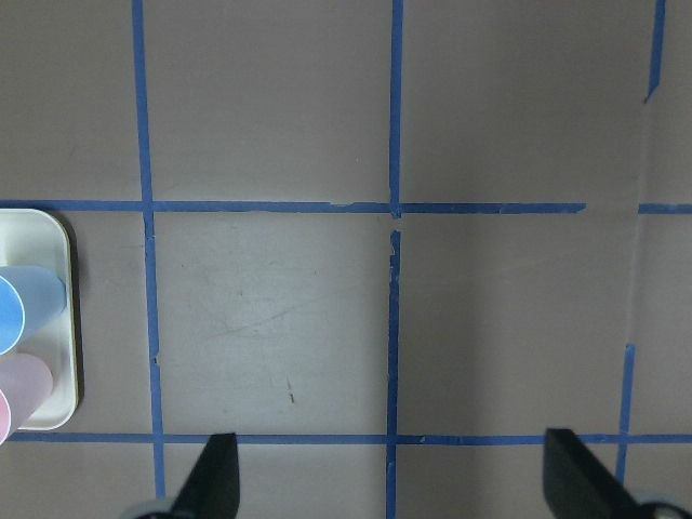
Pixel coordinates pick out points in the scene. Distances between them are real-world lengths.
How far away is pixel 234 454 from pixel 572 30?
0.49 metres

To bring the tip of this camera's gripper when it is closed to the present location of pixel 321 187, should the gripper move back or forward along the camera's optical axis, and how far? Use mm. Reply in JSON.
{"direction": "forward", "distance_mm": 324}

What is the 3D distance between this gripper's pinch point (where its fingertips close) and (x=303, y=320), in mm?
347

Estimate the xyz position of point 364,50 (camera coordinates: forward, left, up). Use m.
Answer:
(0.467, -0.015, 0.197)

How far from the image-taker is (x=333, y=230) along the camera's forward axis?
49.0 centimetres

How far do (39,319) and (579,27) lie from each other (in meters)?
0.56

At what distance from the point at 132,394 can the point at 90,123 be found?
0.885ft

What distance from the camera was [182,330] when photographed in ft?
1.65

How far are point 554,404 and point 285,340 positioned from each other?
0.28 m

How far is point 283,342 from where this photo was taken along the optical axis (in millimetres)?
506

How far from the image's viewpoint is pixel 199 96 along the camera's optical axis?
471mm

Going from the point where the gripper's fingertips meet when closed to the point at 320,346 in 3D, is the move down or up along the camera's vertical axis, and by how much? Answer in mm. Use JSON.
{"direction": "down", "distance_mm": 28}

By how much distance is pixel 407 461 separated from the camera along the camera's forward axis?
1.721 feet

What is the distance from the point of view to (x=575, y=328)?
19.91 inches

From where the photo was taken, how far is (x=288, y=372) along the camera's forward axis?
510mm

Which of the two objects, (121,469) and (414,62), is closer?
(414,62)

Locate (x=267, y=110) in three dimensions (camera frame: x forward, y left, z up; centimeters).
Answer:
(47.4, 7.7, 14.2)

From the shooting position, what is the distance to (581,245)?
0.49m

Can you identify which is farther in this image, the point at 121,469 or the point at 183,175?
the point at 121,469

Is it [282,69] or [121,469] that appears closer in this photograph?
[282,69]

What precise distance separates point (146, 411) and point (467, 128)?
0.43 meters

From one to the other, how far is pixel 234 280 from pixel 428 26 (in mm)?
304

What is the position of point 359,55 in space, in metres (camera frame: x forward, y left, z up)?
(0.467, -0.010, 0.192)

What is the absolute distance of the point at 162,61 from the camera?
46.7 centimetres

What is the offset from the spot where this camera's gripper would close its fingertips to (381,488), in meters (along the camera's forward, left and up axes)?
(0.368, -0.021, -0.182)
